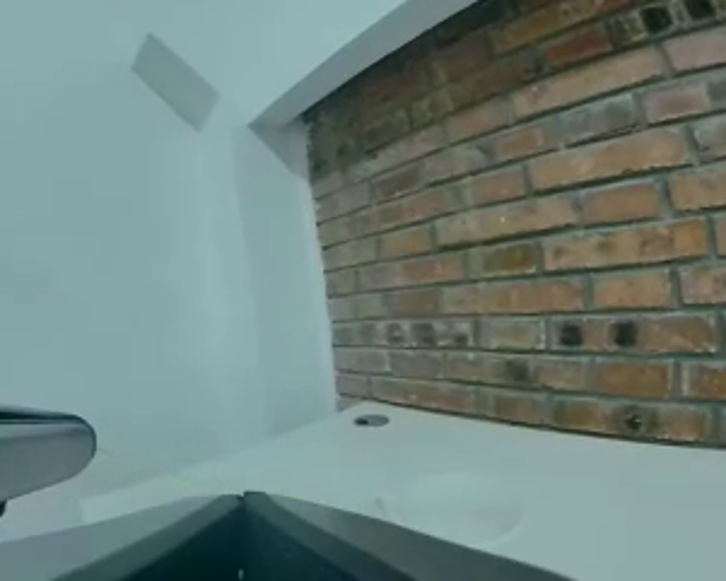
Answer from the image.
the cup at (464, 500) observed depth (meters) = 0.282
nearer the camera, the spot at (92, 83) or the spot at (1, 131) = spot at (1, 131)
distance camera to the spot at (358, 437) (meters) = 0.603
the spot at (174, 321)/the spot at (365, 432) closer to camera = spot at (365, 432)
the spot at (239, 227) observed depth (meters) = 0.740
the spot at (399, 367) observed depth (meters) = 0.743
est. distance the spot at (239, 227) to the cup at (464, 500) (meters) = 0.651
